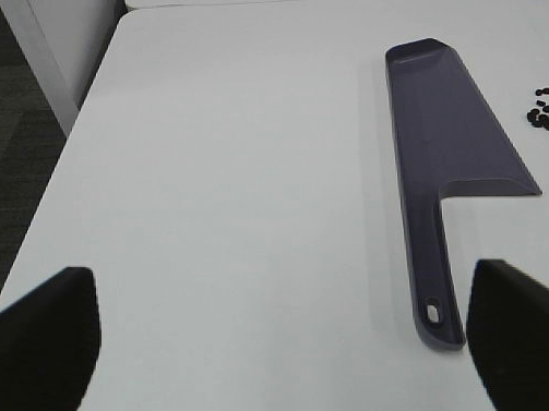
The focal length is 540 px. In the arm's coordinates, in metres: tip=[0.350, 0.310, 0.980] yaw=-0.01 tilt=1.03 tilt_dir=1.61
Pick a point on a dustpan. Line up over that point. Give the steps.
Dustpan: pixel (452, 162)
Spot straight below the gripper: below the picture
Gap right in the picture ≈ 0.133 m
Gap up in the picture ≈ 0.238 m
Picture right, in the arm's axes = (cos(yaw), sin(yaw)) = (cos(-0.01), sin(-0.01)) = (1.000, -0.010)
Picture up, in the arm's axes = (-sin(yaw), cos(yaw)) = (0.010, 1.000)
Move = gap right × picture right + gap up × picture up = 0.133 × (1.000, -0.010) + 0.238 × (0.010, 1.000) = (0.135, 0.237) m
Target = tip + move = (0.350, 0.310) + (0.135, 0.237) = (0.485, 0.547) m
Length of the move = √(0.135² + 0.237²) = 0.273 m
Already lined up (within 0.02 m)? 0.273 ≥ 0.02, so no
